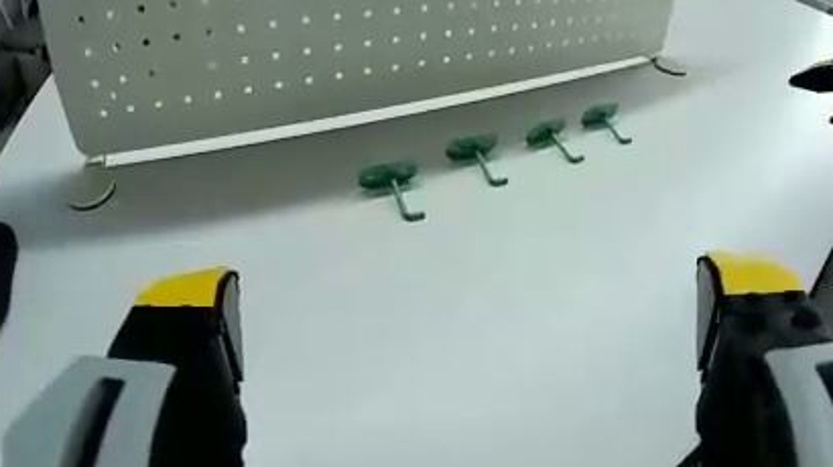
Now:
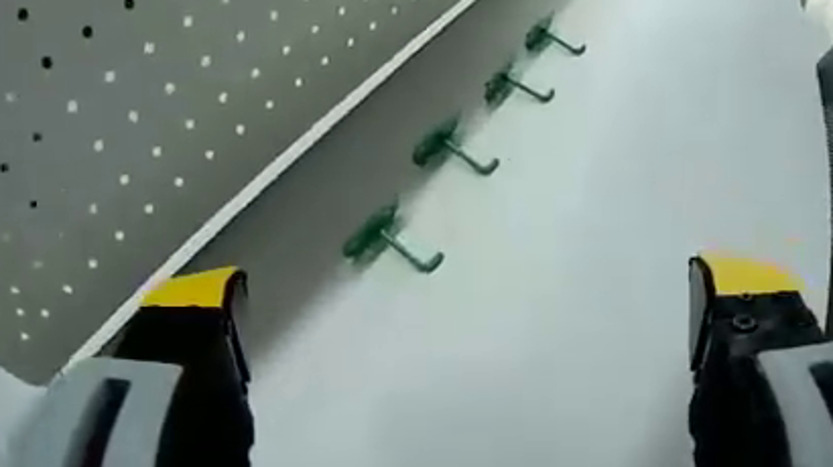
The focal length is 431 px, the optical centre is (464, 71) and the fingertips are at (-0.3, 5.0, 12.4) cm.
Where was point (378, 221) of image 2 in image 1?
[393, 173]
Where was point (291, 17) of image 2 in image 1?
[409, 19]
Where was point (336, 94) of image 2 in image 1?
[417, 93]
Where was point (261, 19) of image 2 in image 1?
[386, 9]
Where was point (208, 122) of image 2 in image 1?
[319, 58]
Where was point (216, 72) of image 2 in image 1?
[339, 29]
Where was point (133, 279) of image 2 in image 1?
[206, 129]
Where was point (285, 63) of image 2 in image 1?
[391, 49]
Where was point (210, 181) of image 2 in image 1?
[300, 97]
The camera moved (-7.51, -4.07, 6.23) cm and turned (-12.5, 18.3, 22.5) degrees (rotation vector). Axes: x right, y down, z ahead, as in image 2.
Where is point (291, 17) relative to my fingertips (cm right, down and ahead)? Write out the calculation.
In image 1: (409, 19)
Lens distortion: too large to triangulate
Depth by eye ≈ 25.3 cm
Right of the camera ≈ -10.8 cm
Down from the camera ≈ -3.4 cm
From the fingertips = (right, down, depth) - fingertips = (-10.8, -3.4, 25.3) - (-0.3, 5.0, 12.4) = (-10.5, -8.4, 12.9) cm
Between the fingers? no
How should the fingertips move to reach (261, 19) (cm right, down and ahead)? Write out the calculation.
In image 1: (386, 9)
Lens distortion: too large to triangulate
Depth by eye ≈ 23.2 cm
Right of the camera ≈ -12.0 cm
Down from the camera ≈ -3.1 cm
From the fingertips = (right, down, depth) - fingertips = (-12.0, -3.1, 23.2) - (-0.3, 5.0, 12.4) = (-11.7, -8.1, 10.8) cm
Between the fingers? no
